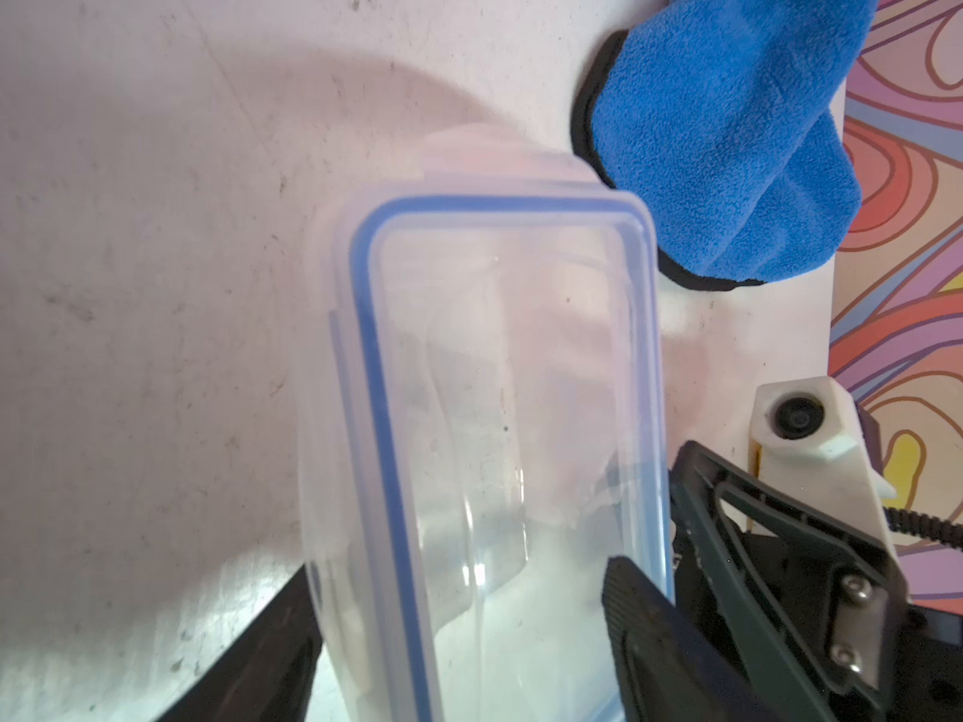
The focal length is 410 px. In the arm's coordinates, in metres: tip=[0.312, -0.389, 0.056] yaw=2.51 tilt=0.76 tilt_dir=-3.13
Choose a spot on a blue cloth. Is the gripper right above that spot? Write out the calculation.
Blue cloth: pixel (712, 126)
Spot straight below the gripper: (384, 522)
Offset right in the image: about 0.154 m
Offset up in the image: about 0.147 m
Image right, in the arm's axes = (cos(yaw), sin(yaw)) = (cos(2.51), sin(2.51)) = (-0.807, 0.590)
Image up, in the arm's axes = (-sin(yaw), cos(yaw)) = (-0.590, -0.807)
Move = offset right * image right + offset up * image up = 0.154 * (-0.807, 0.590) + 0.147 * (-0.590, -0.807) = (-0.211, -0.028) m
Target = tip + move = (0.312, -0.389) + (-0.211, -0.028) = (0.101, -0.417) m
Distance to move = sqrt((-0.211)^2 + (-0.028)^2) = 0.213 m
Lined up (within 0.02 m)? 0.213 >= 0.02, so no
